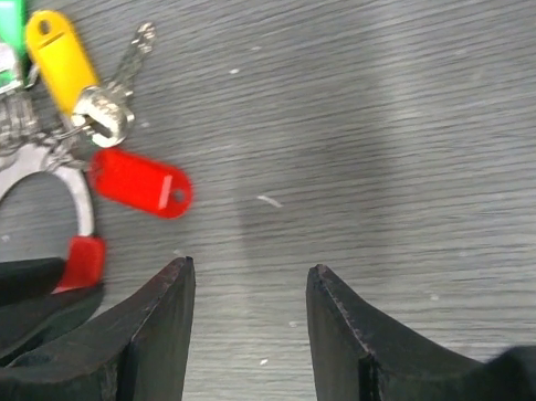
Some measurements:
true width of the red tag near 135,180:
2 cm
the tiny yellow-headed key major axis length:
4 cm
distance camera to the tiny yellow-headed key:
20 cm
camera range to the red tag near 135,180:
20 cm
